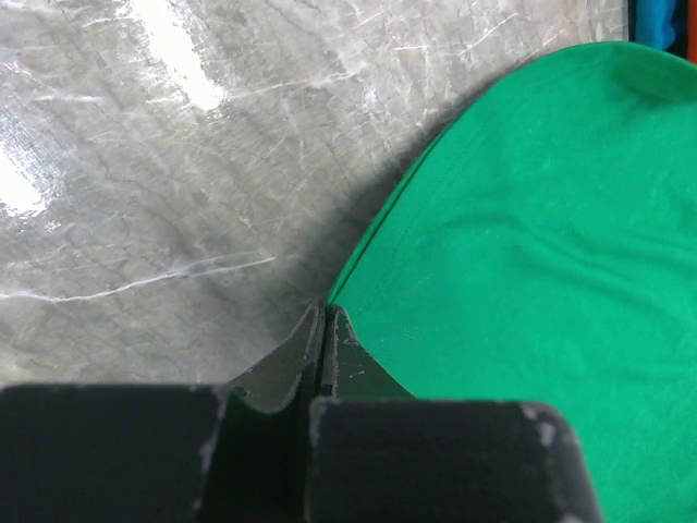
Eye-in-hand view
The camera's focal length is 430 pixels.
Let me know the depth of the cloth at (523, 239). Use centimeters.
24.2 centimeters
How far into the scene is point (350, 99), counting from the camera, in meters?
0.182 meters
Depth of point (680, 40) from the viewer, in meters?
0.231 meters
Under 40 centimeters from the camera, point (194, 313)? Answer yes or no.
yes
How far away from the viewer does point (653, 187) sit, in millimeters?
280 millimeters
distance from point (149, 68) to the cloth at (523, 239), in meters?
0.201 meters
